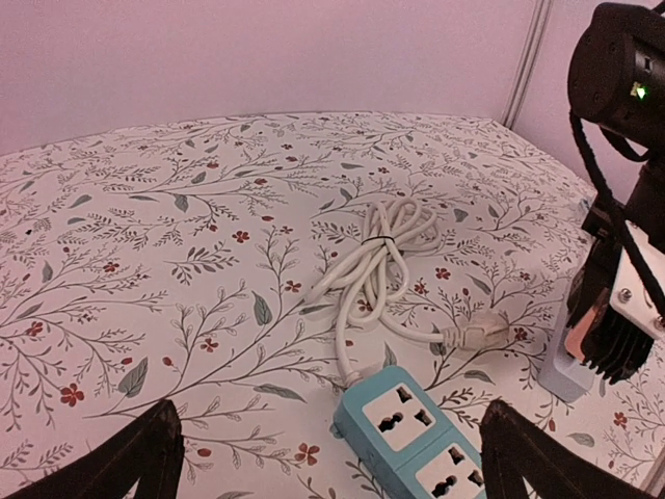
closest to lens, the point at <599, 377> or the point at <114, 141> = the point at <599, 377>
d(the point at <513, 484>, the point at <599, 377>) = 27.1 centimeters
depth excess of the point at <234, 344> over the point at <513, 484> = 16.9 centimeters
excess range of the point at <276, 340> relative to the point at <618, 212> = 12.9 centimeters
